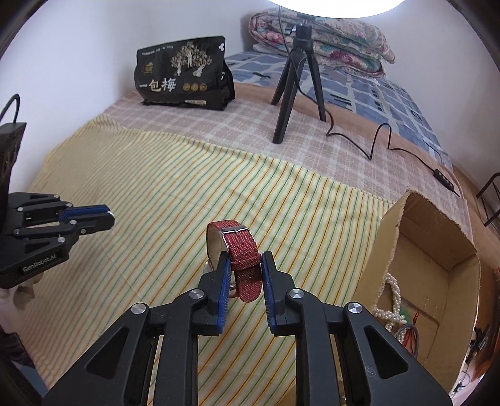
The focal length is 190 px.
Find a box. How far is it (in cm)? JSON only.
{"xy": [407, 233], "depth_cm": 17.6}
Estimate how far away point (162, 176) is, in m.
0.236
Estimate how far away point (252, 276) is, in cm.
11.4
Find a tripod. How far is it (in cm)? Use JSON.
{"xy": [302, 51], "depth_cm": 20.7}
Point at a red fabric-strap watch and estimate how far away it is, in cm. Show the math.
Location: (228, 236)
Edge pixels: (229, 219), (240, 298)
Apparent span = sqrt((240 - 229)^2 + (298 - 219)^2) = 80 px
Actual span: about 5.3 cm
Depth = focal length * actual span / apparent span = 190 * 5.3 / 80 = 12.6 cm
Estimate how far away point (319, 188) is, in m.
0.224
